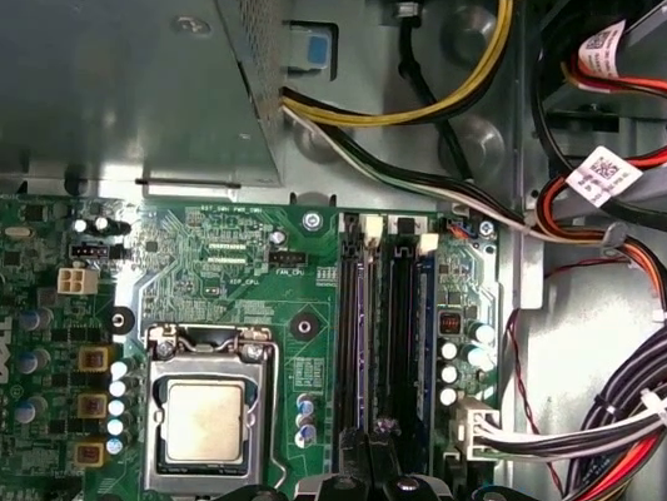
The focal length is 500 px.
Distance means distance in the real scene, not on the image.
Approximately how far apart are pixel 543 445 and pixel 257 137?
0.134m

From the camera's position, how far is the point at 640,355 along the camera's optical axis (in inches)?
6.29

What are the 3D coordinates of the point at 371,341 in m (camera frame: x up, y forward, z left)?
(-0.036, 0.198, -0.015)

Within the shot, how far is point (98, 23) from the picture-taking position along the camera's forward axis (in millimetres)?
78

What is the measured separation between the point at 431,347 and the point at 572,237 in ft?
0.226

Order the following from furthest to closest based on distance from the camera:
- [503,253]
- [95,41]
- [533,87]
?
[503,253], [533,87], [95,41]

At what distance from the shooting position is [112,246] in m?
0.202

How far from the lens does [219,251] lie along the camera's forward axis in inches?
8.03

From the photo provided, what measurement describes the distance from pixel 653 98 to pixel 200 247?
192 mm

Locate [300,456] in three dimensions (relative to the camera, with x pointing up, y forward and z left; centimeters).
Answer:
(-8.4, 20.0, 1.3)

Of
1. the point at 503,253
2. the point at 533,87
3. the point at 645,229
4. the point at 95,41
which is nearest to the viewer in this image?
the point at 95,41

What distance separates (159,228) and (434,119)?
0.384 feet

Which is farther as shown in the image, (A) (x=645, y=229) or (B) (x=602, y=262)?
(B) (x=602, y=262)

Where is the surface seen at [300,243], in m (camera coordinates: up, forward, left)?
(0.003, 0.205, 0.013)

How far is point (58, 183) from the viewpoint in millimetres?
209

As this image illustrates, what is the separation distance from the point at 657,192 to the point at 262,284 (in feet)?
0.459

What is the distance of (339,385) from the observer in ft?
0.652

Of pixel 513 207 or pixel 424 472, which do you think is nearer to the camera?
pixel 424 472

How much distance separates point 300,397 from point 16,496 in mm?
119

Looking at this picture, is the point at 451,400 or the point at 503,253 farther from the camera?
the point at 503,253

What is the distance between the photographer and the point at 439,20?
0.225 m

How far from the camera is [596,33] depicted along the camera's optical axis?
159mm

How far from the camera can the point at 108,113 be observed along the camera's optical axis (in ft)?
0.405
